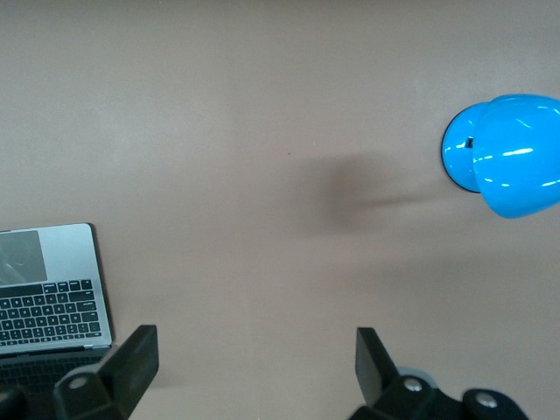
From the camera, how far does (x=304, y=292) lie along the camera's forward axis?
1.846 feet

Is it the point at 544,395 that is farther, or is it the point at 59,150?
the point at 544,395

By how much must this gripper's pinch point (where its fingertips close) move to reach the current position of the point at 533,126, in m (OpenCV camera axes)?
(0.230, -0.134, 0.129)

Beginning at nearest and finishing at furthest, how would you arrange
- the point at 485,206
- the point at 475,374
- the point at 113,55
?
the point at 113,55 < the point at 485,206 < the point at 475,374

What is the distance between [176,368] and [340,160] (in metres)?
0.45

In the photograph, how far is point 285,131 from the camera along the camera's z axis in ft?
1.73

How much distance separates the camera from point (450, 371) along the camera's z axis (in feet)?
1.92

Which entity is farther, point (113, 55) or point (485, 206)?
point (485, 206)

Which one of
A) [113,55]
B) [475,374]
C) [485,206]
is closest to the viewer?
[113,55]

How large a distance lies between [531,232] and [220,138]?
0.53 metres

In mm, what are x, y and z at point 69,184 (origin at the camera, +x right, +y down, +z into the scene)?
(-338, -43, 534)

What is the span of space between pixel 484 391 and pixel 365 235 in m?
0.46

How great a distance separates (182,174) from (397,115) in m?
0.35

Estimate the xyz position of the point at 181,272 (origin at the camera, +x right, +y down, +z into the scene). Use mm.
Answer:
(-165, 101, 556)

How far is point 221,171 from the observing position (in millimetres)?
535

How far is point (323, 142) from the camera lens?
53.0 cm

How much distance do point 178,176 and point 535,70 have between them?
1.895ft

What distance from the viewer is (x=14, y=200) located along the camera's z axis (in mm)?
537

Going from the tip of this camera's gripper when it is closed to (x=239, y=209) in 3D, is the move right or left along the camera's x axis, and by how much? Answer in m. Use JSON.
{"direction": "left", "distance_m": 0.058}

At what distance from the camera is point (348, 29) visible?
20.00 inches

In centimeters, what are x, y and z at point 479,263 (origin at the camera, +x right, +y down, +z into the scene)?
(32.7, 8.7, 55.9)

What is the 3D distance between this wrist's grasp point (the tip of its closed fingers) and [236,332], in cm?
43.8

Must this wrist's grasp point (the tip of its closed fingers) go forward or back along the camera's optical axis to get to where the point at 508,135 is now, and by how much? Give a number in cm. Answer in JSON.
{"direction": "forward", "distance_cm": 13.5}

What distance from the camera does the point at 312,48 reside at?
51.1 centimetres

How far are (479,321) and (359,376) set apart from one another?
0.54 metres

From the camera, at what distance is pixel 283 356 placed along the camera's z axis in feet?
1.90

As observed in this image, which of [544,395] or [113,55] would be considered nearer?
[113,55]
